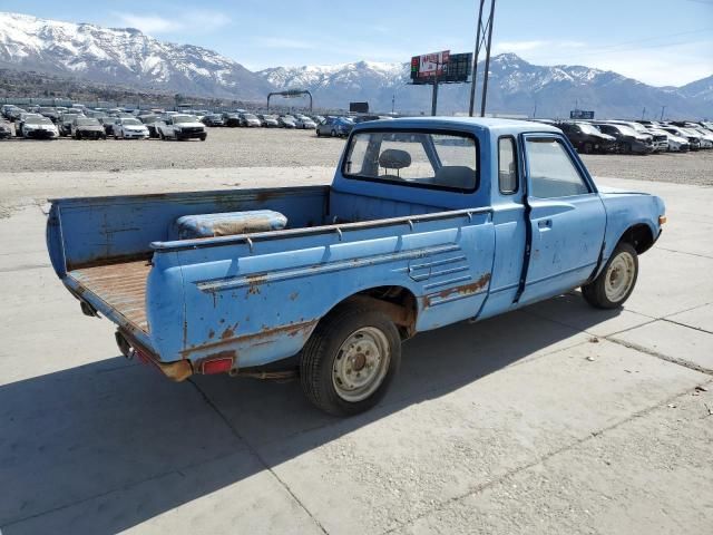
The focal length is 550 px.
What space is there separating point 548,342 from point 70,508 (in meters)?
3.94

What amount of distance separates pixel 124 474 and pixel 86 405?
926 millimetres

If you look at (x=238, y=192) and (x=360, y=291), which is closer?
(x=360, y=291)

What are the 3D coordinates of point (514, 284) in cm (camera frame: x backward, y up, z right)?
(-435, -14, 124)

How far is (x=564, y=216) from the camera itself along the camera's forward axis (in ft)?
15.3

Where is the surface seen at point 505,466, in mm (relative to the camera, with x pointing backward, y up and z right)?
(-3211, -1153, 863)

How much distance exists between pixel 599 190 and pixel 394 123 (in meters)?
2.14

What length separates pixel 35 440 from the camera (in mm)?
3332

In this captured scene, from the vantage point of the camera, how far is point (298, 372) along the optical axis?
3469 mm

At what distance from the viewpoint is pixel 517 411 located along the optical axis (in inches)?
150

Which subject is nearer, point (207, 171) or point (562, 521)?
point (562, 521)

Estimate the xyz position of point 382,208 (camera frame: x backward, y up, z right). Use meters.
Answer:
(-4.88, 0.52, 0.23)

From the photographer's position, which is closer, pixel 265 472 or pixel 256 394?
pixel 265 472

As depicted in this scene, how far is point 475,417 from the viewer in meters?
3.73

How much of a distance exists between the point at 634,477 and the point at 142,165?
18.4 m

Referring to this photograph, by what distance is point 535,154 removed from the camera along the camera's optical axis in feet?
15.2

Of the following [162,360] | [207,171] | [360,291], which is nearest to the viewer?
[162,360]

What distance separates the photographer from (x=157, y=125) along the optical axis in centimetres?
3422

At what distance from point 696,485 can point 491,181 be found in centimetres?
234

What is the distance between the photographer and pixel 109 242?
419 centimetres

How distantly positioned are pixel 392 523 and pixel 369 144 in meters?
3.41

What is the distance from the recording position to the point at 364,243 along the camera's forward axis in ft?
10.9

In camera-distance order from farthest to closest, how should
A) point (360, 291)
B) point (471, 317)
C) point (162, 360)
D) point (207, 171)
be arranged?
point (207, 171) > point (471, 317) > point (360, 291) > point (162, 360)
